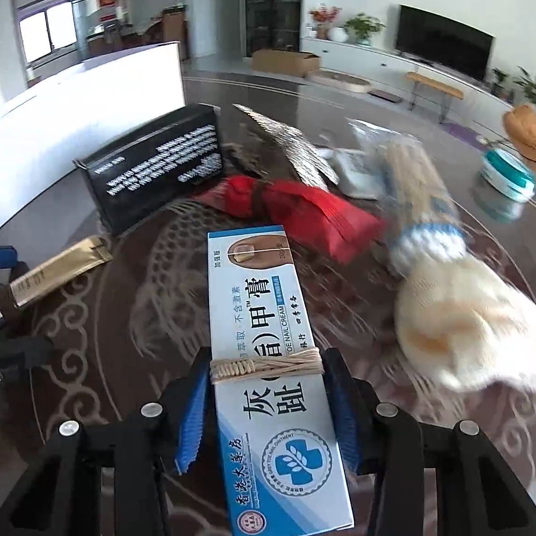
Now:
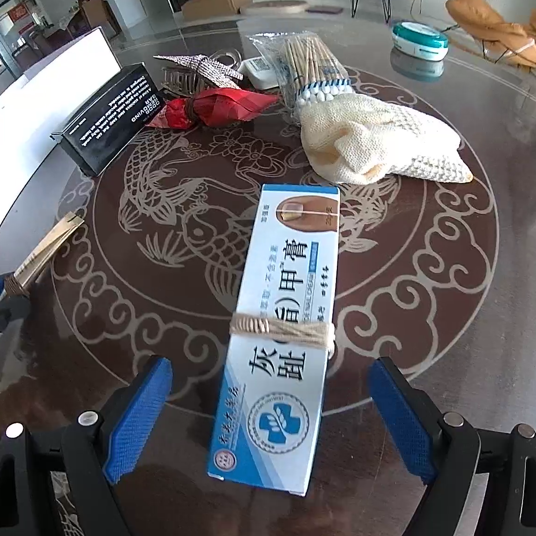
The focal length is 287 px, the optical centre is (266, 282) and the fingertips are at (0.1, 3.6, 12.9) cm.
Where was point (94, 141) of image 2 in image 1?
[126, 192]
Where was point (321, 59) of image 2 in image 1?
[432, 186]
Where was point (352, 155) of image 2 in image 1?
[465, 362]
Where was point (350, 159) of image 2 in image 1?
[460, 365]
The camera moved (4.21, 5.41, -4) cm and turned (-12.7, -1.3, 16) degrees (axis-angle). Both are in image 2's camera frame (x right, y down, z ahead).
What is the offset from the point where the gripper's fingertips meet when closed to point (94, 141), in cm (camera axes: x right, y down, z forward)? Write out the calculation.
In image 1: (126, 192)
Lens distortion: too large to triangulate
Depth ≈ 18.7 cm
Right of the camera ≈ -14.4 cm
Down from the camera ≈ -11.8 cm
Offset = (right, down, depth) - fingertips = (-14.4, -11.8, 18.7) - (0.1, 3.6, 12.9) = (-14.5, -15.4, 5.8) cm
If I closed now, would that point be between the fingertips? no
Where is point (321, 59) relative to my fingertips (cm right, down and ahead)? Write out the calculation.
In image 1: (432, 186)
Lens distortion: too large to triangulate
Depth ≈ 18.0 cm
Right of the camera ≈ 4.5 cm
Down from the camera ≈ -18.3 cm
Offset = (right, down, depth) - fingertips = (4.5, -18.3, 18.0) - (0.1, 3.6, 12.9) = (4.4, -21.9, 5.1) cm
If I closed now, would that point be between the fingertips? no
